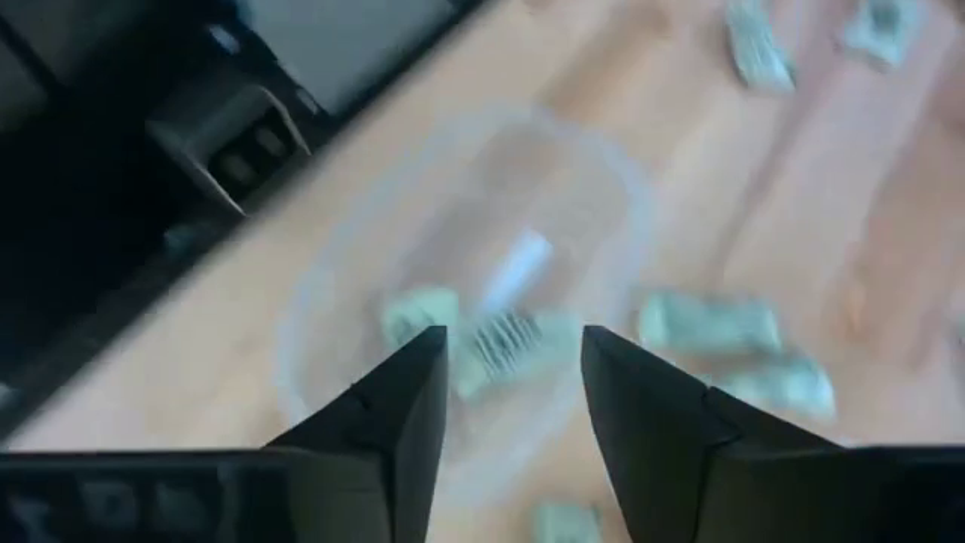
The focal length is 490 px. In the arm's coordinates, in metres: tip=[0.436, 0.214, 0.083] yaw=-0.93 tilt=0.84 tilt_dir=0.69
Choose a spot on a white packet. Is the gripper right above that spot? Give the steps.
White packet: pixel (516, 346)
Spot straight below the gripper: (518, 425)
Gap right in the image ≈ 0.000 m
Gap up in the image ≈ 0.028 m
Image right, in the arm's axes = (cos(yaw), sin(yaw)) = (cos(-0.93), sin(-0.93)) = (0.598, -0.802)
Image up, in the arm's axes = (-sin(yaw), cos(yaw)) = (0.802, 0.598)
Move = gap right · image right + gap up · image up = 0.000 · (0.598, -0.802) + 0.028 · (0.802, 0.598) = (0.022, 0.017) m
Goal = tip + move = (0.436, 0.214) + (0.022, 0.017) = (0.458, 0.231) m
Length of the move = √(0.022² + 0.017²) = 0.028 m
Lined up (within 0.02 m)? 0.028 ≥ 0.02, so no
